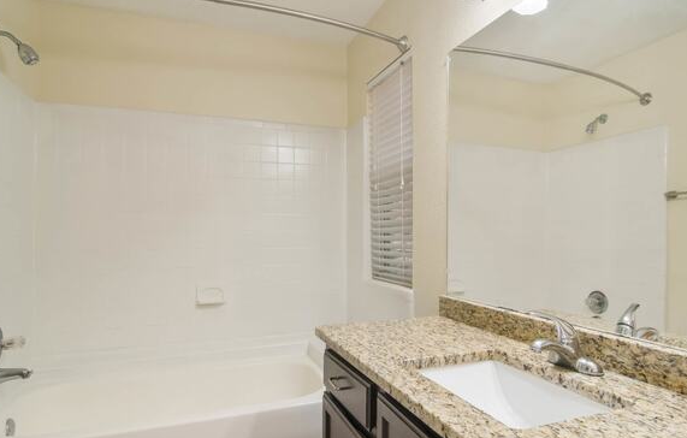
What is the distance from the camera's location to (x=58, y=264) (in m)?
2.19

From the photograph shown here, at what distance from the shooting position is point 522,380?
0.98 m

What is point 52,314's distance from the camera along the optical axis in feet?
7.12

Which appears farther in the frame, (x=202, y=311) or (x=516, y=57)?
(x=202, y=311)

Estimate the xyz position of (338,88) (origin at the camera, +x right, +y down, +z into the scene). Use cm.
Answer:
(-3, -94, 275)

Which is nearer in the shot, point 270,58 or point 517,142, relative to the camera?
point 517,142

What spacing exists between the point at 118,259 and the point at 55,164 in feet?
2.05

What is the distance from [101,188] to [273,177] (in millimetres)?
1000

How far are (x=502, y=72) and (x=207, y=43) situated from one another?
6.19ft

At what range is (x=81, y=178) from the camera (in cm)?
224

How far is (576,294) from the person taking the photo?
3.60ft

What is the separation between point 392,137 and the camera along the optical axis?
2.12 meters

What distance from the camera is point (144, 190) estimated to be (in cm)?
234

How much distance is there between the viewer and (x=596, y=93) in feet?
3.45

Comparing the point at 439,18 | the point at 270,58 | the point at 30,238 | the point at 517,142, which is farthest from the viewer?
the point at 270,58

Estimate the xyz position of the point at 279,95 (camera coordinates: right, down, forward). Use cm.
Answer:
(-43, -83, 261)

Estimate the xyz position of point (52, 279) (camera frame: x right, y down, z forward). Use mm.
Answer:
(-1634, 344, 2176)

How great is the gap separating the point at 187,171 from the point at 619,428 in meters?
2.40

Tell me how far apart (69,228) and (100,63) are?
3.20 feet

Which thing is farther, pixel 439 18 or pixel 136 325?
pixel 136 325

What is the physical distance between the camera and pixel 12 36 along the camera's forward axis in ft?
5.79

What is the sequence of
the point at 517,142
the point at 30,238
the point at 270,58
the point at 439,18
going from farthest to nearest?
the point at 270,58 → the point at 30,238 → the point at 439,18 → the point at 517,142

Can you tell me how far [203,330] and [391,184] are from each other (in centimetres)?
149
